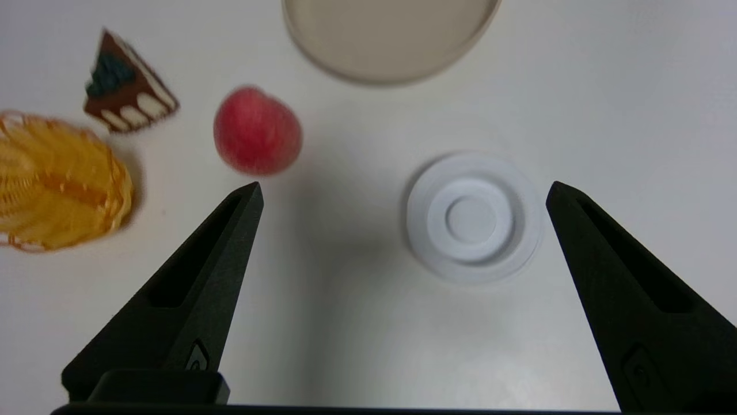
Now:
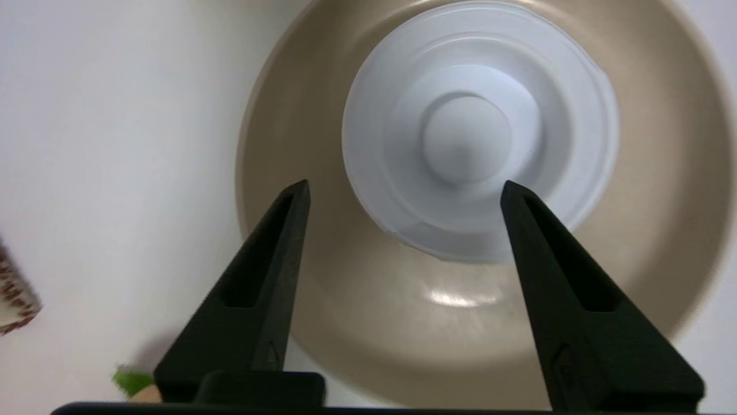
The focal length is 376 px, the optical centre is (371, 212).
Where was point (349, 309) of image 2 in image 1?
[339, 51]
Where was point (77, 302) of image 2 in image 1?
[186, 94]
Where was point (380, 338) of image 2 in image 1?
[359, 62]
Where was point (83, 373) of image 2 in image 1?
[191, 133]
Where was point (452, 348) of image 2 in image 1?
[402, 60]
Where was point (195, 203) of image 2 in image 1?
[247, 27]
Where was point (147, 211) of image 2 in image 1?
[221, 37]
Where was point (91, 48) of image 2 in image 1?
out of view
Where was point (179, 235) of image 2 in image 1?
[240, 45]
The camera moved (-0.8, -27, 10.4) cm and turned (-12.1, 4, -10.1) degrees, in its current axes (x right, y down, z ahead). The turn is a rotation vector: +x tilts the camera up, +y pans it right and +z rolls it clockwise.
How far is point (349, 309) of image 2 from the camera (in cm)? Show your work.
Match in image 1: (339, 51)
Lens distortion: small
With the camera's turn undone = (339, 51) rotated by (12.1, -4, 10.1) degrees = (347, -61)
Parallax in y = -61 - 309 = -370 px
Pixels from centre = -61 - 212 = -273 px
Depth = (focal length * move down - pixels from centre * move ahead) / parallax = (376 * (-27) - (-273) * 10.4) / (-370) = (-10152 - (-2839.2)) / (-370) = -7312.8 / (-370) = 19.8 cm
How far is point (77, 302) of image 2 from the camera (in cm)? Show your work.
Match in image 1: (186, 94)
Lens distortion: small
With the camera's turn undone = (186, 94) rotated by (12.1, -4, 10.1) degrees = (165, -47)
Parallax in y = -47 - 302 = -349 px
Pixels from centre = -47 - 212 = -259 px
Depth = (focal length * move down - pixels from centre * move ahead) / parallax = (376 * (-27) - (-259) * 10.4) / (-349) = (-10152 - (-2693.6)) / (-349) = -7458.4 / (-349) = 21.4 cm
